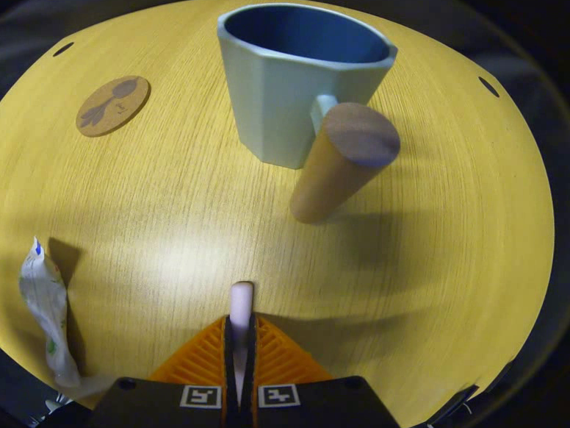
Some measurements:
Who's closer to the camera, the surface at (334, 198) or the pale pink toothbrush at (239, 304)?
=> the surface at (334, 198)
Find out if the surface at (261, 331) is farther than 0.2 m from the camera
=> no
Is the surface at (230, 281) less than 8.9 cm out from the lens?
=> no
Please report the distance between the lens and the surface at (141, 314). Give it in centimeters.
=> about 12.5 cm
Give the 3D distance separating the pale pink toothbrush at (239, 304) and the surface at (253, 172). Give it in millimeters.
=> about 95 mm
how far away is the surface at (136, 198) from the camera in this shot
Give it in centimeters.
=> about 14.2 cm
